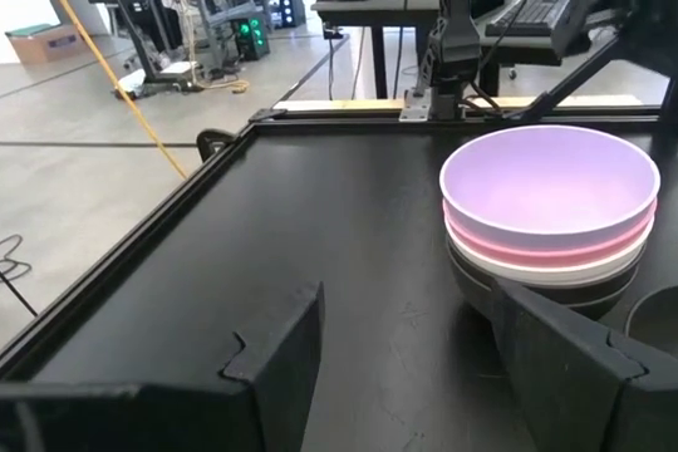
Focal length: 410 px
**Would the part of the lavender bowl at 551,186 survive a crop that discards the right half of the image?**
No

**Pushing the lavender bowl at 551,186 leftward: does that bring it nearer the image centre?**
Yes

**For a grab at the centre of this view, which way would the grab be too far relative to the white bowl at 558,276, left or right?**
Left

